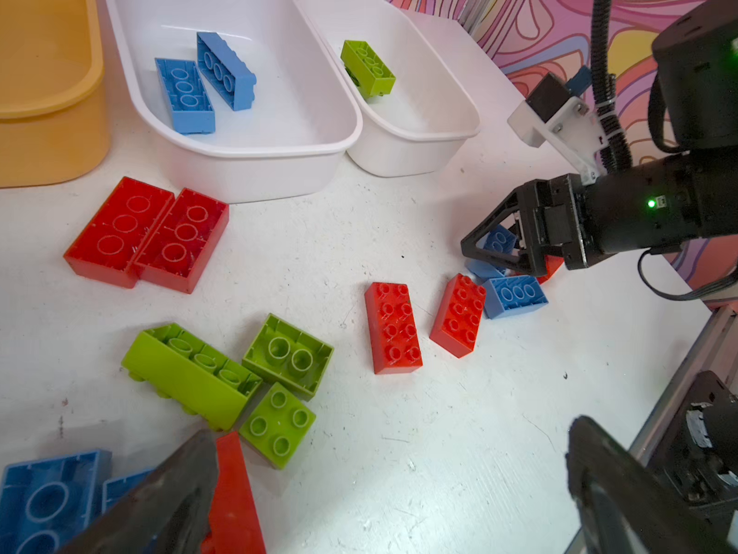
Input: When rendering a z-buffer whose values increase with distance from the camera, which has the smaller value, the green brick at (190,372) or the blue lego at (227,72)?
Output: the green brick
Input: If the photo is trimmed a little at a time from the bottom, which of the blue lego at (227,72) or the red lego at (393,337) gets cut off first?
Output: the red lego
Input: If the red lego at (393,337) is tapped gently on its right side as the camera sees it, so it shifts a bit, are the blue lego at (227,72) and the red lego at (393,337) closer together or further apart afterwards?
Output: closer together
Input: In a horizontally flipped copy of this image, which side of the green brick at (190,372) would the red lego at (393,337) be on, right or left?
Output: left
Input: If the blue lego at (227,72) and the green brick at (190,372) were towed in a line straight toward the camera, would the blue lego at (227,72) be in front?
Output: no
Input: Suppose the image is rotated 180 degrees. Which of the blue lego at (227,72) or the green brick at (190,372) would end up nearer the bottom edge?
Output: the blue lego
